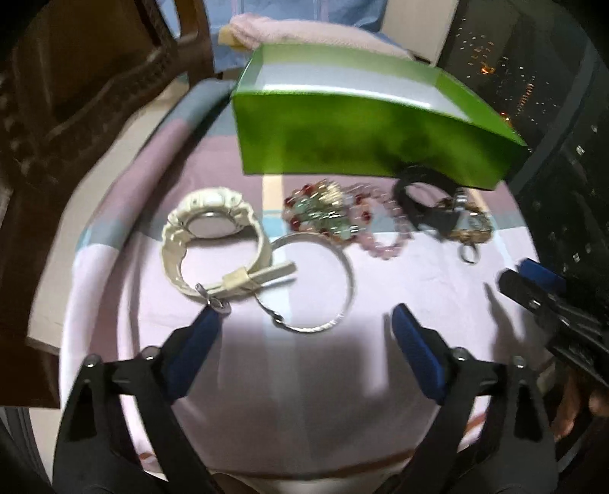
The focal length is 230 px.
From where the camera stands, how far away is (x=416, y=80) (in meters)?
0.267

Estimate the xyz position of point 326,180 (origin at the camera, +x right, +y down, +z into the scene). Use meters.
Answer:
(0.015, -0.043, 0.163)

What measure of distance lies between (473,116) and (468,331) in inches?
10.24

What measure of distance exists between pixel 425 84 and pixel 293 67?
0.207m

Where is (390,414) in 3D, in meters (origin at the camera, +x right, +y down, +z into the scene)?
(0.047, 0.095, 0.095)

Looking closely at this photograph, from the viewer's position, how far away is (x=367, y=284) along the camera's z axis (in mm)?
137

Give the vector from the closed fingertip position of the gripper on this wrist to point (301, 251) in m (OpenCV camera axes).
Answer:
(-0.001, -0.028, 0.015)

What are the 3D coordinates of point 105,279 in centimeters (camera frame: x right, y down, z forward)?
(-10.6, 2.1, 9.0)

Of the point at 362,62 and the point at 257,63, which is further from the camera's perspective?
the point at 362,62

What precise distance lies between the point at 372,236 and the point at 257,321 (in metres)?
0.092

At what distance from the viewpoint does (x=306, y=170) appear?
17.9 cm

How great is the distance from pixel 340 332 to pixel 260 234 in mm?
68

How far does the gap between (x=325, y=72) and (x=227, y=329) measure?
33.0 centimetres

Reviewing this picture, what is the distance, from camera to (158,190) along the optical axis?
153 millimetres

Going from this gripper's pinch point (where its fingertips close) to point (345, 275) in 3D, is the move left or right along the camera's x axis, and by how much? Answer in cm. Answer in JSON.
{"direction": "right", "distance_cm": 2.5}

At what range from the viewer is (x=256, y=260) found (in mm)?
113

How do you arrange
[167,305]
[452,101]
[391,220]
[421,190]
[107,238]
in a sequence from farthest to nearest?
1. [452,101]
2. [421,190]
3. [391,220]
4. [167,305]
5. [107,238]

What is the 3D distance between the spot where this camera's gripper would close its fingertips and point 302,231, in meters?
0.046

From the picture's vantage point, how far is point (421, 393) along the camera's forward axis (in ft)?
0.333

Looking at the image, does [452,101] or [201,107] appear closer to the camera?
[201,107]

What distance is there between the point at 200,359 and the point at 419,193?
0.653ft

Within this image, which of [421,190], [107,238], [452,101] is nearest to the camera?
[107,238]

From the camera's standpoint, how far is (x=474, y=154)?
0.160 meters

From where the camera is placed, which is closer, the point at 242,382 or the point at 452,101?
the point at 242,382

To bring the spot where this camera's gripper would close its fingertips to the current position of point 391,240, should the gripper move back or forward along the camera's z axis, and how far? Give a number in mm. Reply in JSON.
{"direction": "forward", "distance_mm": 24}

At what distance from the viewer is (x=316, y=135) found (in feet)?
0.494

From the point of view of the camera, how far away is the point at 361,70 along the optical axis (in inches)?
10.33
